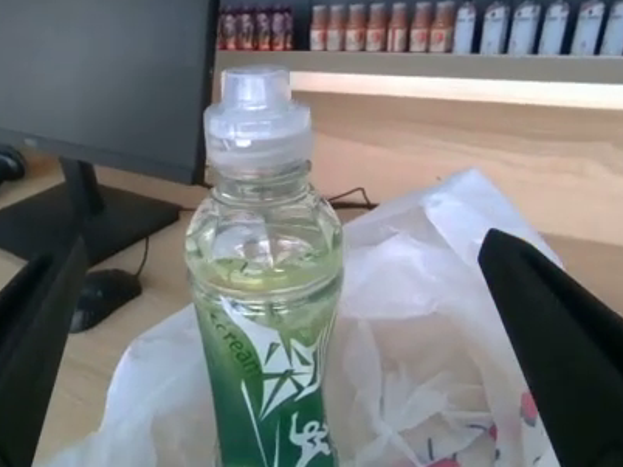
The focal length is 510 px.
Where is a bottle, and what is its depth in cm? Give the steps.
Pixel: (264, 300)
Edge pixels: (194, 299), (337, 299)
Size in the image = 337 − 194 = 143 px
Physical size ≈ 5.5 cm
Depth = focal length × physical size / size in the image = 510 × 5.5 / 143 = 19.6 cm
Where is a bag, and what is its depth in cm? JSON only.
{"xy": [437, 376], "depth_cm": 34.0}
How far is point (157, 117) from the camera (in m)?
0.435
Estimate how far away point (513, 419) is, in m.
0.305
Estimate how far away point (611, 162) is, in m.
0.470
